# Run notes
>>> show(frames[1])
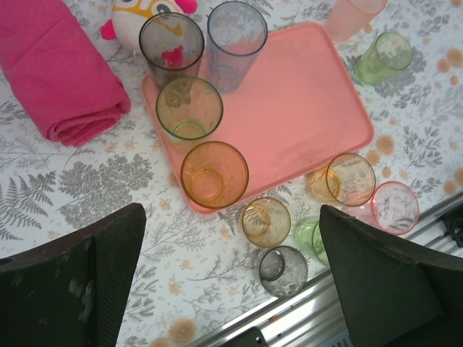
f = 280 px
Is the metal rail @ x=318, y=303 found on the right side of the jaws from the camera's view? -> yep
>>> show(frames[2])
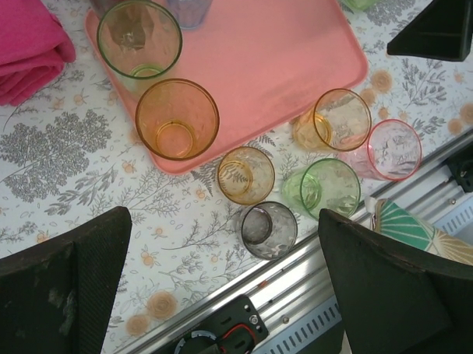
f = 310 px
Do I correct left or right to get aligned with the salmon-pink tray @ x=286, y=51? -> right
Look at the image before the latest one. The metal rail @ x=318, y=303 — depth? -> 0.48m
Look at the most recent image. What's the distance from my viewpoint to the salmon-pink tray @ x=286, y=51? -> 0.48m
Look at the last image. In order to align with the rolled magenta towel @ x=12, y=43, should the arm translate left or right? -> left
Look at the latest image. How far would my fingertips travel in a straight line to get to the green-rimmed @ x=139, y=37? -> 0.30m
